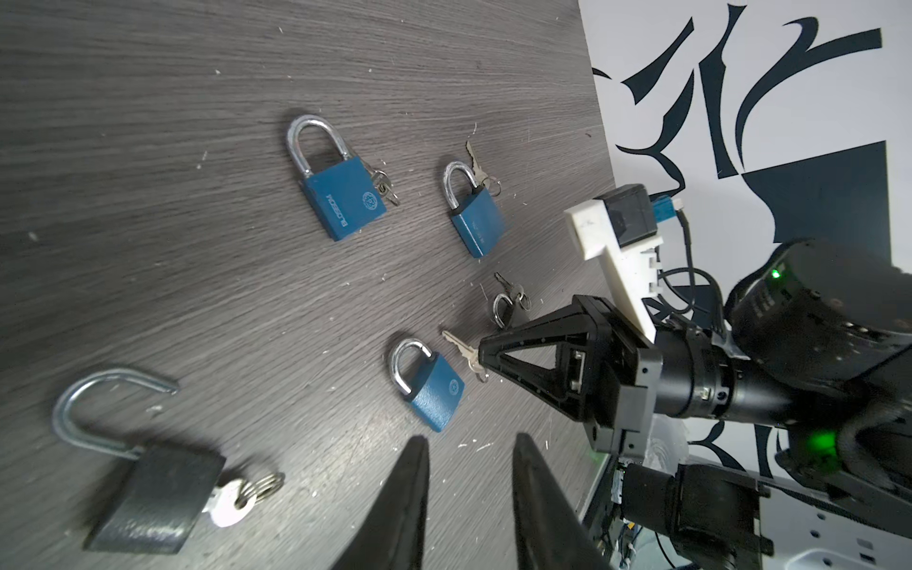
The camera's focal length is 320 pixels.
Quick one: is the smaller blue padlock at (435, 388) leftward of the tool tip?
yep
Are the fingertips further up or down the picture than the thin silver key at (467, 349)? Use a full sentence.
In the picture, the fingertips appear further down.
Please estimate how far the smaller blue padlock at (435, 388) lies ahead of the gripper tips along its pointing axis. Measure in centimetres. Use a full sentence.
In the gripper's forward direction, the gap from the tips to the smaller blue padlock at (435, 388) measures 9.8 cm.
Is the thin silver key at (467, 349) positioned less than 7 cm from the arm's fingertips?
nope
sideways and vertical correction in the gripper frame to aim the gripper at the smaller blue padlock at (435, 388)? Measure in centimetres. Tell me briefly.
It's 1.9 cm left and 7.4 cm down.
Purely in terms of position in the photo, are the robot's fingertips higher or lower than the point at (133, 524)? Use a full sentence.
The robot's fingertips are higher in the photo.
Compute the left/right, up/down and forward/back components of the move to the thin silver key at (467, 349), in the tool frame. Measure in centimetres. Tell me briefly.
You'd move 0.3 cm right, 7.9 cm down and 14.2 cm forward.
